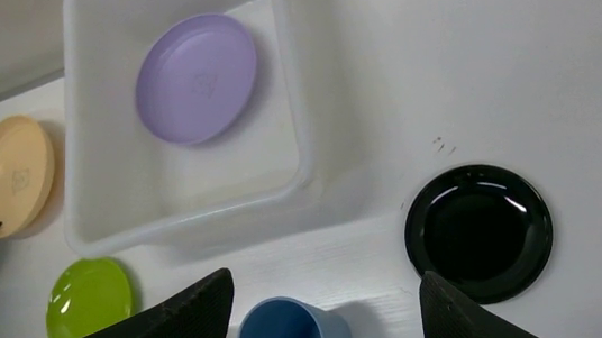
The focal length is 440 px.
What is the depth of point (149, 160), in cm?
62.3
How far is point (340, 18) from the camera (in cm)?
59.1
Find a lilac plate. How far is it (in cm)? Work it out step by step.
Location: (195, 79)
Endpoints: (148, 128), (247, 29)
Apparent span = √((247 − 148)² + (128 − 29)²) = 140 px
Real span ≈ 19.7 cm
Distance from the camera = focal length × real span / apparent span = 440 × 19.7 / 140 = 61.9 cm
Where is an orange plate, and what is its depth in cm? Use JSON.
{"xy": [14, 164], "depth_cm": 72.7}
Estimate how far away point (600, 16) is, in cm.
48.7
